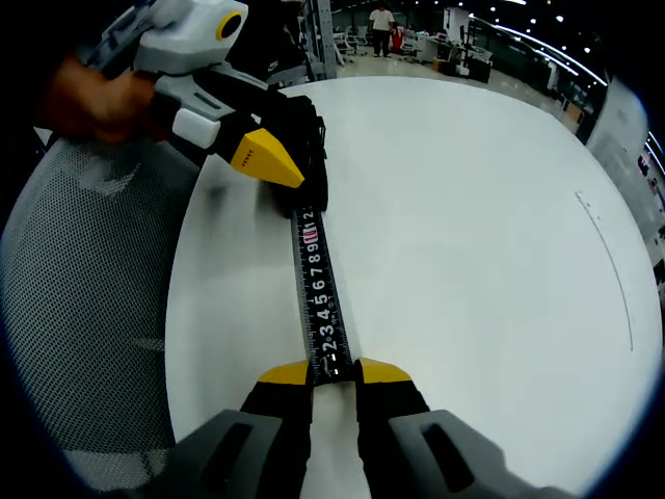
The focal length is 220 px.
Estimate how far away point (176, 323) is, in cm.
14.4
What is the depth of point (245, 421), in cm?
5.2
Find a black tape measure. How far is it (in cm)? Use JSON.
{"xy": [330, 359], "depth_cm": 11.5}
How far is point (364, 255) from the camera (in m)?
0.163
